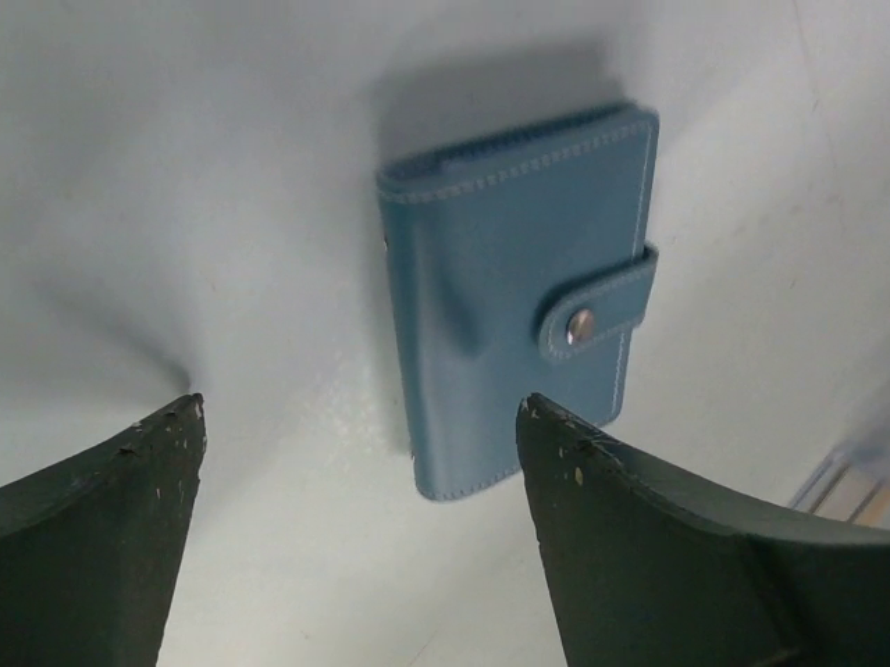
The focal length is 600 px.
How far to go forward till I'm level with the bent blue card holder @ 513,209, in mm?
Around 29 millimeters to go.

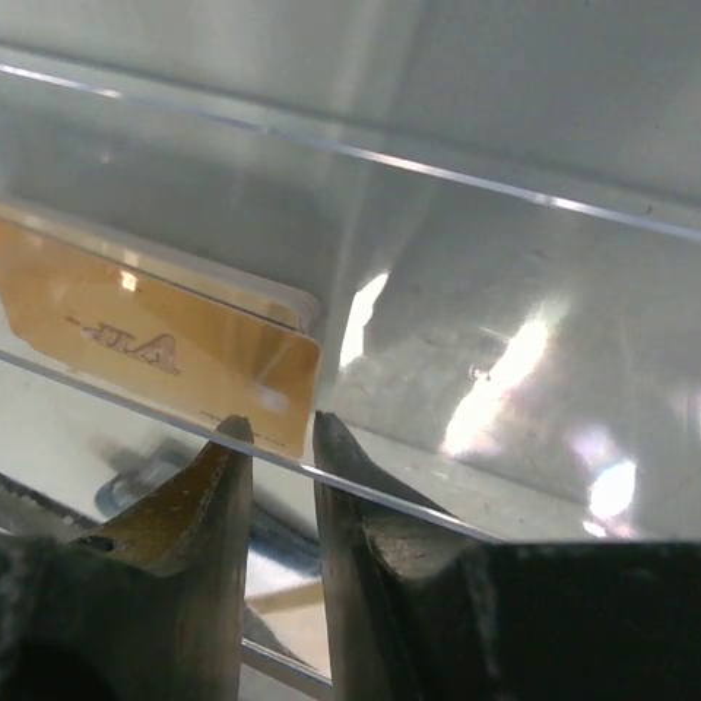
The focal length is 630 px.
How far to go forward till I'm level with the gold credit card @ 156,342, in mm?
Around 22 millimeters to go.

